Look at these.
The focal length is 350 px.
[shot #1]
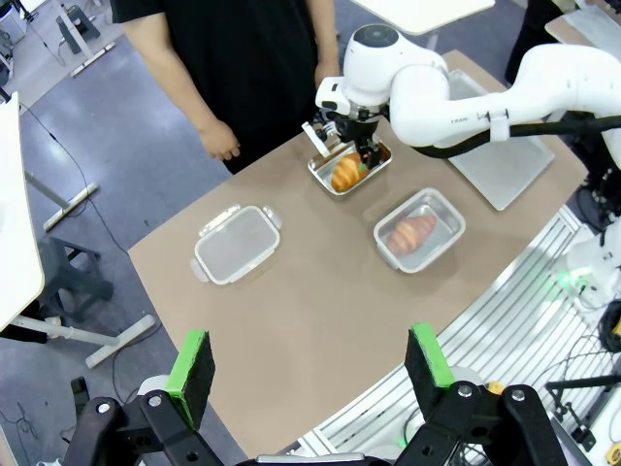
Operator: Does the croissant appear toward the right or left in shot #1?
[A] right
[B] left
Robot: [A]
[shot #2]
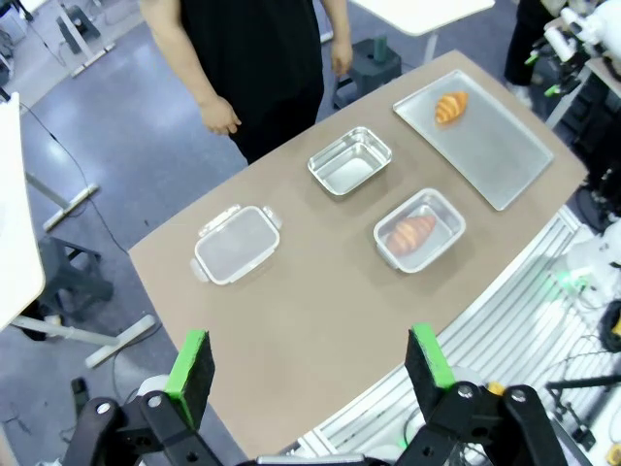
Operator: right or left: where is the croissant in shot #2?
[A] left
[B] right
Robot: [B]
